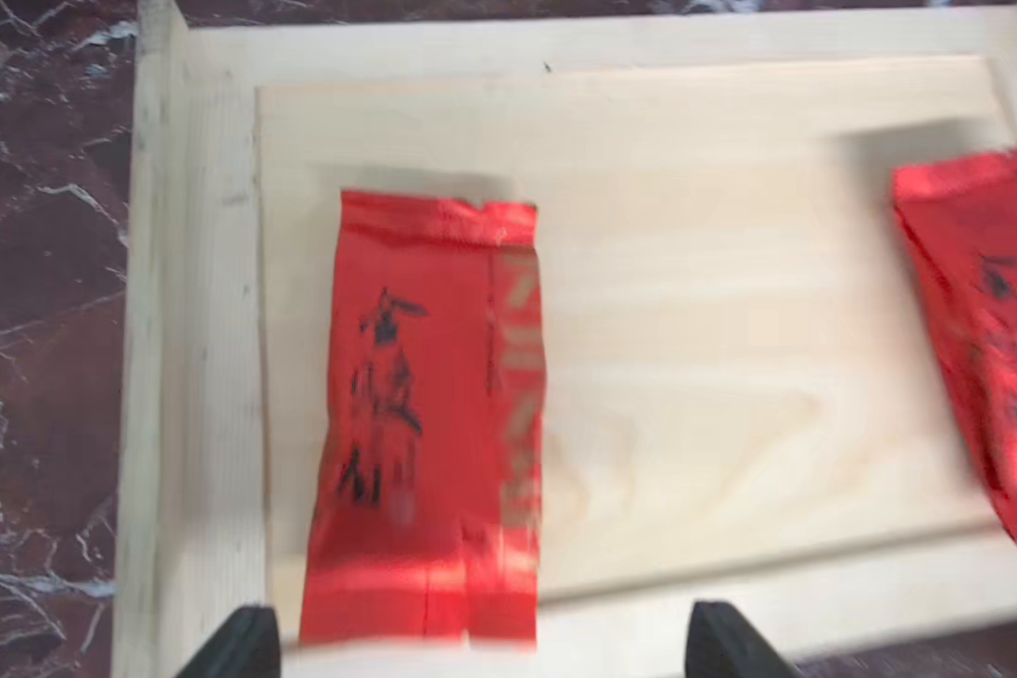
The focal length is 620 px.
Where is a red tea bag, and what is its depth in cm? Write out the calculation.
Location: (423, 535)
Edge pixels: (329, 416), (540, 432)
Apparent size = √((540 - 329)² + (432 - 416)²) = 212 px
Actual size ≈ 5.2 cm
Depth = focal length × actual size / apparent size = 620 × 5.2 / 212 = 15.2 cm
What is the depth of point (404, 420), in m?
0.150
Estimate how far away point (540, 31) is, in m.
0.203
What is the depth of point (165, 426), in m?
0.146
